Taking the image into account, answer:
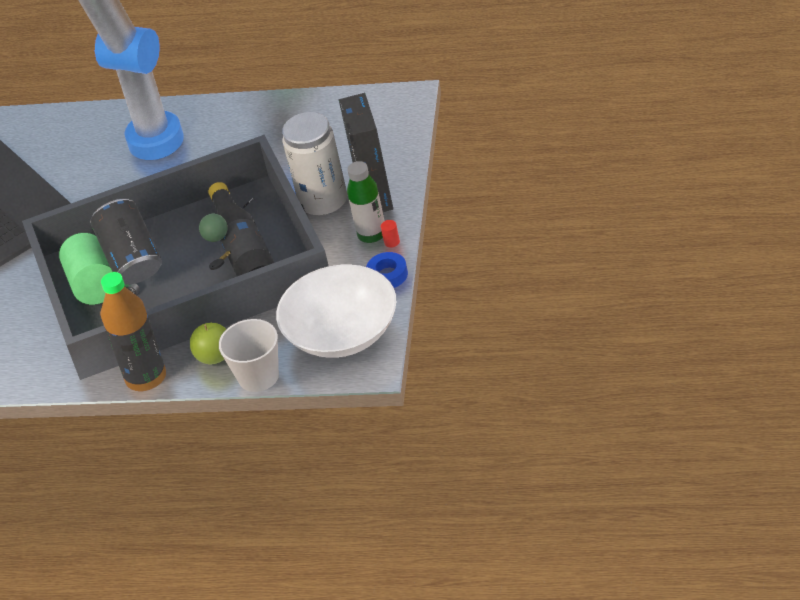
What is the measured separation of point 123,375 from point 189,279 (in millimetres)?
224

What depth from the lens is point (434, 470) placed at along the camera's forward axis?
3.590m

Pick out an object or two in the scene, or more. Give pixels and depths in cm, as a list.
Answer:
- bowl (336, 310): 301.2 cm
- box (365, 143): 305.6 cm

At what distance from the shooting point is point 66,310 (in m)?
3.104

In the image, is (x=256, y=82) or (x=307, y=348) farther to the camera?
(x=256, y=82)

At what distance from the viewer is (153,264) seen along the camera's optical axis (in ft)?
9.944

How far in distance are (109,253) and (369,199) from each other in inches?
15.51

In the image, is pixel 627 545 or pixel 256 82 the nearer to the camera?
pixel 627 545

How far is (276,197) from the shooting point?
321.4 cm

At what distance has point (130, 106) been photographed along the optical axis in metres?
3.280

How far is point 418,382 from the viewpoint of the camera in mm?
3744

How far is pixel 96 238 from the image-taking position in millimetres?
3115

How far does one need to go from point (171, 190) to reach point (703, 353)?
1061mm

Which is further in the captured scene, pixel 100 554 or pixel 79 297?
pixel 100 554

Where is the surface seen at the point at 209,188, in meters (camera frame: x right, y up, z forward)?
(-0.298, 0.174, 3.193)

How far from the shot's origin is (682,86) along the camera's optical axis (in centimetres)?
421.8

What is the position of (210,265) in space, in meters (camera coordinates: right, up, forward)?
(-0.283, 0.052, 3.053)

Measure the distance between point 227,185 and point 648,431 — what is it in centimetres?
88.7
